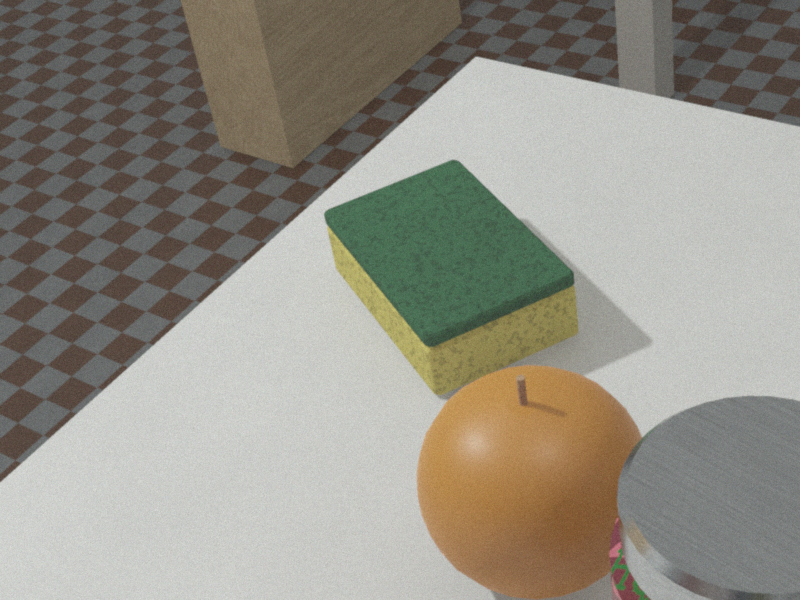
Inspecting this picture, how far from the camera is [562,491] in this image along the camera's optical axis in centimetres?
38.7

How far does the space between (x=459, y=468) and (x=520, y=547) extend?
0.028m

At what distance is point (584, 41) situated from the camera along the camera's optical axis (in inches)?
97.00

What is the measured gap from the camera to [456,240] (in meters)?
0.525

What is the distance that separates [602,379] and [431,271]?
74mm

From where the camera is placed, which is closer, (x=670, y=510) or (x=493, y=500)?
(x=670, y=510)

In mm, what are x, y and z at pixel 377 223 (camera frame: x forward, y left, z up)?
(541, 9, 30)

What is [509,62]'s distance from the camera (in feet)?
8.024

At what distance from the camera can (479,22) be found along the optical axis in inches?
101.36

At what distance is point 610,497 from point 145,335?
166.5 centimetres

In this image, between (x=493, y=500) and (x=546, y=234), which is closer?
(x=493, y=500)

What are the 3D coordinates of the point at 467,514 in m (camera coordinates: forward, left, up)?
(0.394, -0.019, -0.061)

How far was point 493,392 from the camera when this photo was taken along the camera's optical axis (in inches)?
16.06

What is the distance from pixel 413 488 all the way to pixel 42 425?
1499 mm

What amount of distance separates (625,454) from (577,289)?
0.491ft

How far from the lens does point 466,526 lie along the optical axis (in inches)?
15.55

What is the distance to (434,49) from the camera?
252.1 centimetres

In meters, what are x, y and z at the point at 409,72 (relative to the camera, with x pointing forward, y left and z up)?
(2.470, -0.017, 0.408)

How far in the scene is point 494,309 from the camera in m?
0.491

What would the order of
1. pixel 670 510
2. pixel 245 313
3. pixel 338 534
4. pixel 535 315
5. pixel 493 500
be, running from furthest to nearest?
pixel 245 313, pixel 535 315, pixel 338 534, pixel 493 500, pixel 670 510

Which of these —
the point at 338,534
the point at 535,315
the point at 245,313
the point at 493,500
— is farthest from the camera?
the point at 245,313

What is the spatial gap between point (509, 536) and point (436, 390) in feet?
0.386
